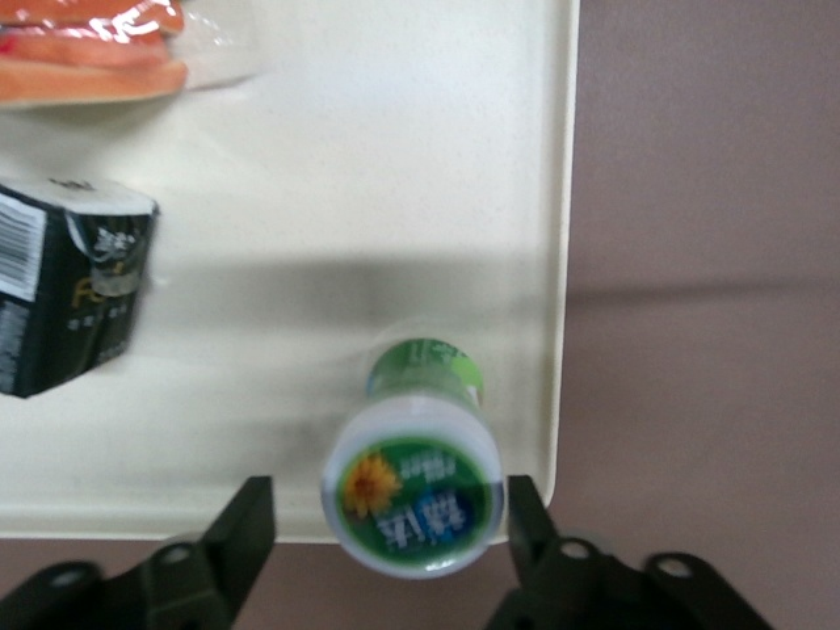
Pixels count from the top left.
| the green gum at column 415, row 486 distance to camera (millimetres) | 148 |
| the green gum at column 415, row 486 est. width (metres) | 0.053 |
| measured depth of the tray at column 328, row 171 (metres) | 0.205 |
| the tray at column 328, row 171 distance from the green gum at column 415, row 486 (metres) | 0.128 |
